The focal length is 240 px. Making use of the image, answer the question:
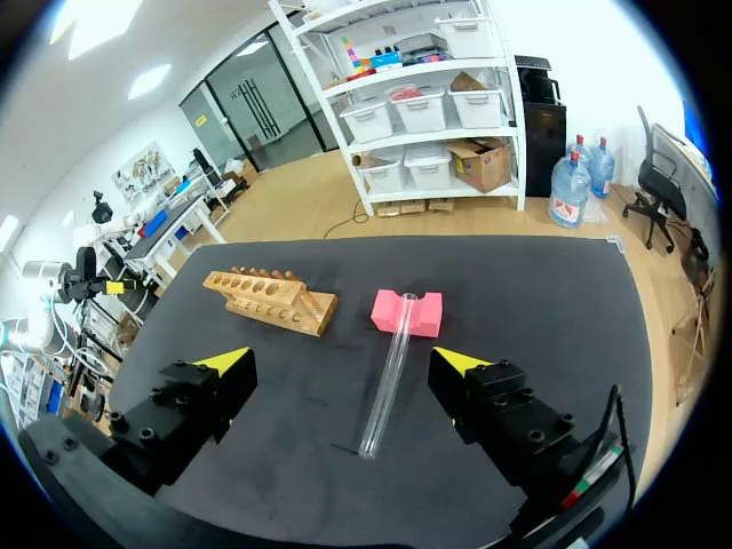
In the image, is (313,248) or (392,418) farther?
(313,248)

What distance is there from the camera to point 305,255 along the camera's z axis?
0.48 m

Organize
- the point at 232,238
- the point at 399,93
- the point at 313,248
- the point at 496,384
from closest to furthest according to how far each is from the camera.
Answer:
1. the point at 496,384
2. the point at 313,248
3. the point at 399,93
4. the point at 232,238

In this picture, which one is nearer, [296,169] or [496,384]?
[496,384]

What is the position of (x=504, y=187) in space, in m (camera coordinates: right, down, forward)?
(1.012, -0.522, 1.290)

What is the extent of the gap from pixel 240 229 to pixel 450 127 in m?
2.45

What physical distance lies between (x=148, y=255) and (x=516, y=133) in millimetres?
2410

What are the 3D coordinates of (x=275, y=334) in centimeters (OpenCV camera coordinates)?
(-12.2, 11.0, 36.8)

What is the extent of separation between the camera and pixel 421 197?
156.0 centimetres

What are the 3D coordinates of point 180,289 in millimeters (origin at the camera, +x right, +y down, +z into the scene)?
(-518, 71, 603)

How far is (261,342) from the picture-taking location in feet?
1.20

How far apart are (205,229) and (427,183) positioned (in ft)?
10.98

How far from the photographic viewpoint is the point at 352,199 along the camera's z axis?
2.14 meters

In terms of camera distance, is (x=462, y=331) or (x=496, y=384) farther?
(x=462, y=331)

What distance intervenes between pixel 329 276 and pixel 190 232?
13.570ft

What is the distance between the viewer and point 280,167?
379.1 centimetres

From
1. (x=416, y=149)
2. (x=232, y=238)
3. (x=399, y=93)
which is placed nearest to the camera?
(x=399, y=93)

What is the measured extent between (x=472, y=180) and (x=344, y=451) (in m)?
1.57

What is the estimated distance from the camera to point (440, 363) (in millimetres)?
99

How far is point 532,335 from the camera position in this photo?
0.732ft

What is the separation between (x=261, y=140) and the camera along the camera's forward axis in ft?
11.78

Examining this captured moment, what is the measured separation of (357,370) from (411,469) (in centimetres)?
14.4

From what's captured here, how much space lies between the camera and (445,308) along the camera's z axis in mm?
299
